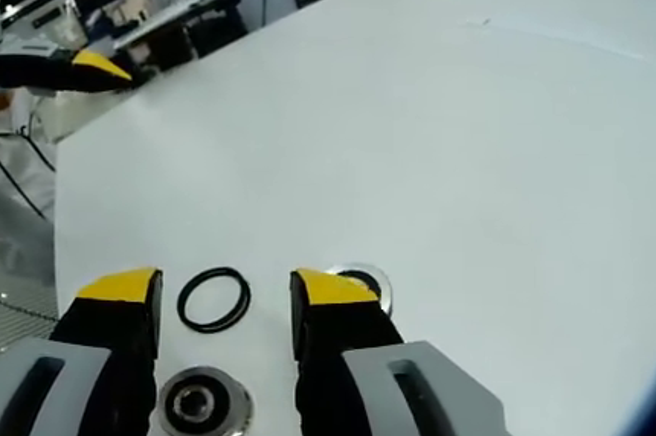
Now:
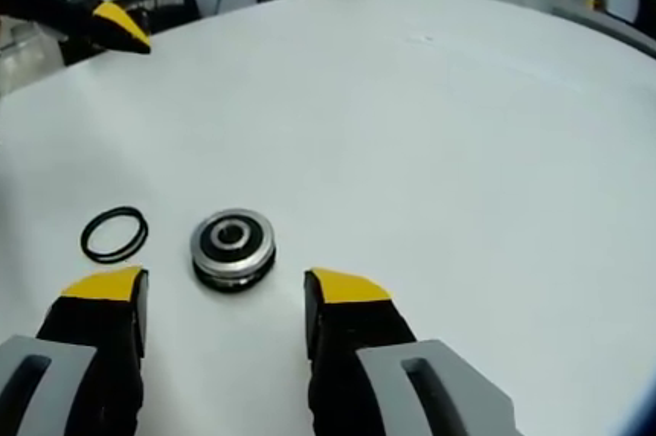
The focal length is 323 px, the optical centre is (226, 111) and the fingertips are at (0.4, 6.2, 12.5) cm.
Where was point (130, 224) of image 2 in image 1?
[230, 287]
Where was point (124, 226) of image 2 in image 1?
[224, 290]
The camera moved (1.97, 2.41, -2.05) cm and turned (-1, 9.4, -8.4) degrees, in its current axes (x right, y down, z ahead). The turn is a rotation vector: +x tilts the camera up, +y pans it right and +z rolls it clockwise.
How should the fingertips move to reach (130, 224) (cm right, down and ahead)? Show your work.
Same point in image 1: (230, 287)
Lens distortion: too large to triangulate
Estimated depth ~ 19.3 cm
Right of the camera ~ -6.2 cm
Down from the camera ~ 7.3 cm
Offset = (right, down, depth) - fingertips = (-6.2, 7.3, 19.3) - (0.4, 6.2, 12.5) = (-6.6, 1.1, 6.8) cm
Would the fingertips close on that exact spot? no
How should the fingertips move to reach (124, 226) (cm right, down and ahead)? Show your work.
Same point in image 1: (224, 290)
Lens distortion: too large to triangulate
Estimated depth ~ 19.2 cm
Right of the camera ~ -6.6 cm
Down from the camera ~ 7.4 cm
Offset = (right, down, depth) - fingertips = (-6.6, 7.4, 19.2) - (0.4, 6.2, 12.5) = (-7.0, 1.2, 6.7) cm
Would the fingertips close on that exact spot? no
